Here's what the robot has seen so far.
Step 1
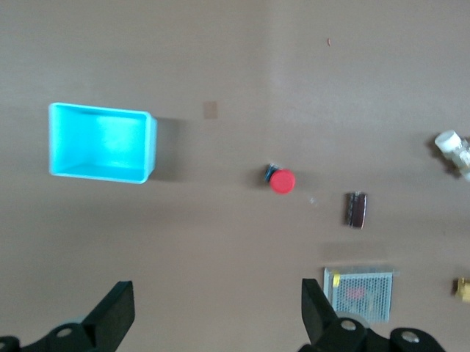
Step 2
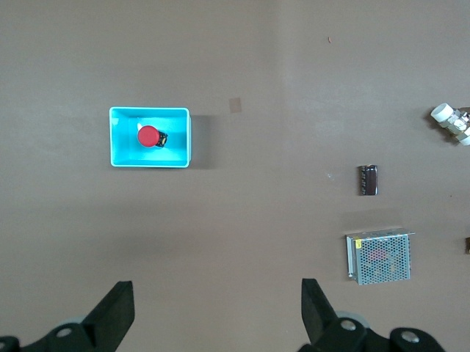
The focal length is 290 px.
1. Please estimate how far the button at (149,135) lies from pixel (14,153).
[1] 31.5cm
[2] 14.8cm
1
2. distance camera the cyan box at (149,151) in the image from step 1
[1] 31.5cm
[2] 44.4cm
2
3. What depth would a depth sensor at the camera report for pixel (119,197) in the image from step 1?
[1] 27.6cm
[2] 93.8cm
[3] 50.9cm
3
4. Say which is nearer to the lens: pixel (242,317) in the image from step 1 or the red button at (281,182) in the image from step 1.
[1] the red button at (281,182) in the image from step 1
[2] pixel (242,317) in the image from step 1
1
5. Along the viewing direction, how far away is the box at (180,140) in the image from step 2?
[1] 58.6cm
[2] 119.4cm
1
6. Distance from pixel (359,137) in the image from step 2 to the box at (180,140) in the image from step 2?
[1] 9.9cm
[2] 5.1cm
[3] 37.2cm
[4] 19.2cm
3
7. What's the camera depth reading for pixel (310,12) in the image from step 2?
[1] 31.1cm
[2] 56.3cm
2
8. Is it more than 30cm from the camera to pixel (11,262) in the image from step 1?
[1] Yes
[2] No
1
